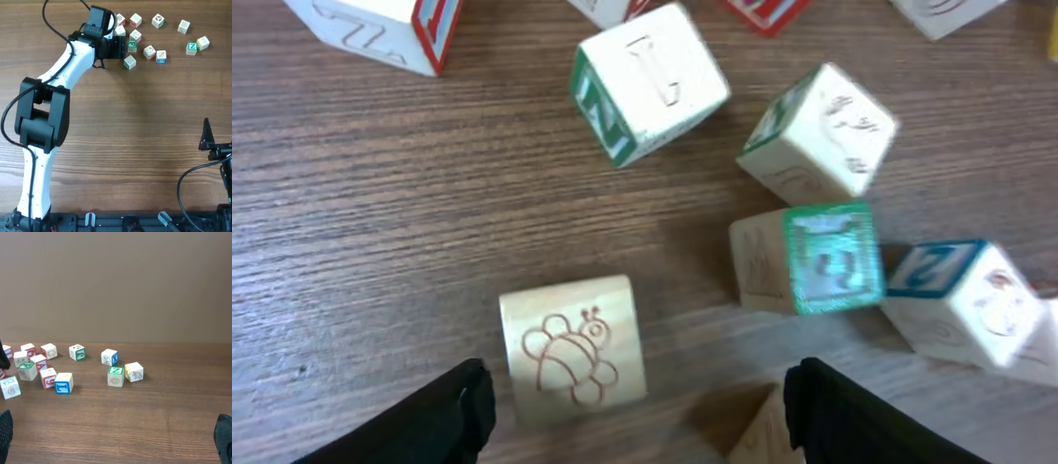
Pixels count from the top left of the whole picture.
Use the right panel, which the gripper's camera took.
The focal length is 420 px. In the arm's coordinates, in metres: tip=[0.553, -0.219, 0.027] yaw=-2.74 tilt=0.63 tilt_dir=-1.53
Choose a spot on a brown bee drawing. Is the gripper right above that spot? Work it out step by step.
Brown bee drawing: pixel (570, 351)
Spot straight below the gripper: (634, 374)
Error right in the image ≈ -0.016 m
Error up in the image ≈ 0.006 m
Image right, in the arm's axes = (cos(yaw), sin(yaw)) = (cos(-2.74), sin(-2.74)) = (-0.920, -0.391)
Image up, in the arm's axes = (-sin(yaw), cos(yaw)) = (0.391, -0.920)
Move = error right × image right + error up × image up = -0.016 × (-0.920, -0.391) + 0.006 × (0.391, -0.920) = (0.017, 0.001) m
New position = tip + move = (0.553, -0.219) + (0.017, 0.001) = (0.570, -0.218) m
Length of the move = √(0.017² + 0.001²) = 0.017 m
Lined up (within 0.02 m)? 0.017 < 0.02, so yes
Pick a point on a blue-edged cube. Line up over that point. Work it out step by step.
Blue-edged cube: pixel (955, 291)
Spot straight below the gripper: (634, 374)
Error right in the image ≈ 0.101 m
Error up in the image ≈ 0.021 m
Image right, in the arm's axes = (cos(yaw), sin(yaw)) = (cos(-2.74), sin(-2.74)) = (-0.920, -0.391)
Image up, in the arm's axes = (-sin(yaw), cos(yaw)) = (0.391, -0.920)
Move = error right × image right + error up × image up = 0.101 × (-0.920, -0.391) + 0.021 × (0.391, -0.920) = (-0.085, -0.059) m
New position = tip + move = (0.553, -0.219) + (-0.085, -0.059) = (0.468, -0.278) m
Length of the move = √((-0.085)² + (-0.059)²) = 0.103 m
Lined up already (within 0.02 m)? 0.103 ≥ 0.02, so no
